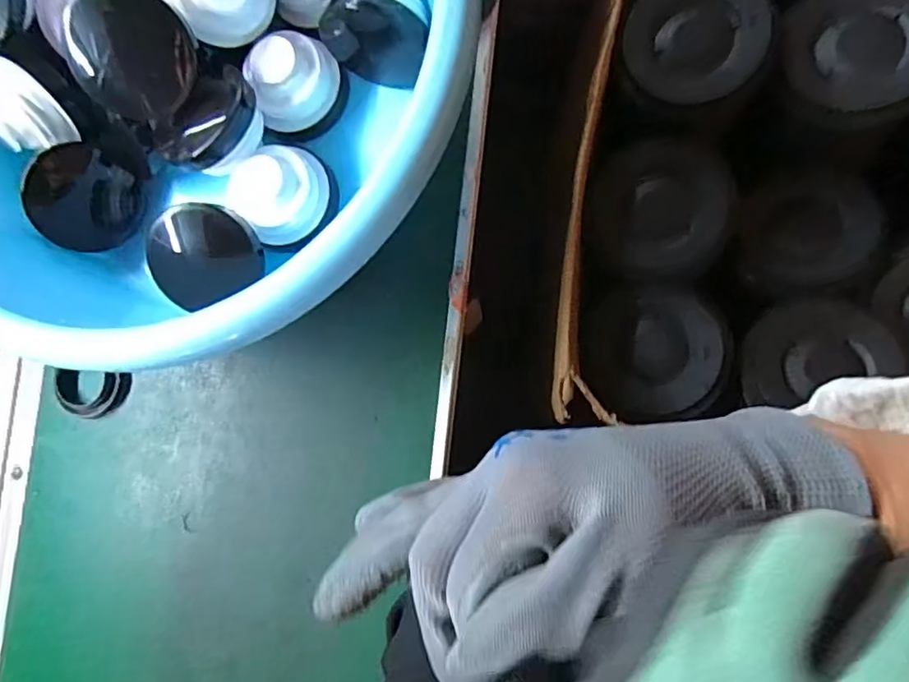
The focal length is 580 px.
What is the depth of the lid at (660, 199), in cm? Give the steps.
Opposite edges: (585, 208), (733, 207)
Physical size ~ 12.6 cm
Size in the image = sqrt((733 - 585)**2 + (208 - 207)**2) = 148 px
Distance from the camera = focal length * physical size / size in the image = 580 * 12.6 / 148 = 49.4 cm
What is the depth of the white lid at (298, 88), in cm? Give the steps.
Opposite edges: (291, 30), (291, 133)
Physical size ~ 7.3 cm
Size in the image = 133 - 30 = 103 px
Distance from the camera = focal length * physical size / size in the image = 580 * 7.3 / 103 = 41.1 cm
